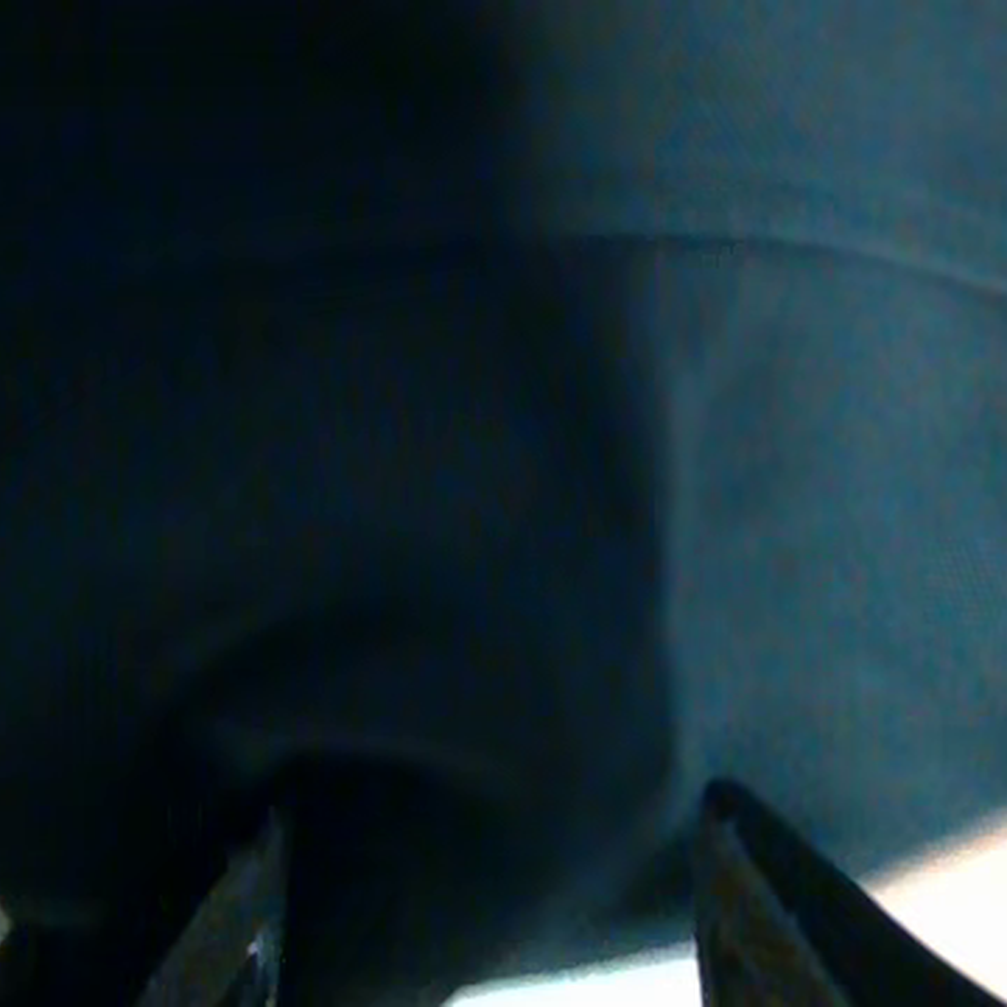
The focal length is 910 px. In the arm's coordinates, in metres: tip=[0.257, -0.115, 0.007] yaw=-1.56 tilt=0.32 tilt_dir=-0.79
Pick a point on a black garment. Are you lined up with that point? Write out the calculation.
Black garment: at (415, 415)
Where the gripper would land: (440, 743)
Offset right in the image ≈ -0.003 m
Offset up in the image ≈ 0.040 m
Image right, in the arm's axes = (cos(yaw), sin(yaw)) = (cos(-1.56), sin(-1.56)) = (0.011, -1.000)
Image up, in the arm's axes = (-sin(yaw), cos(yaw)) = (1.000, 0.011)
Move = offset right · image right + offset up · image up = -0.003 · (0.011, -1.000) + 0.040 · (1.000, 0.011) = (0.040, 0.003) m
New position = tip + move = (0.257, -0.115) + (0.040, 0.003) = (0.297, -0.112) m
Length of the move = √(0.040² + 0.003²) = 0.040 m
Lined up (within 0.02 m)? 0.040 ≥ 0.02, so no
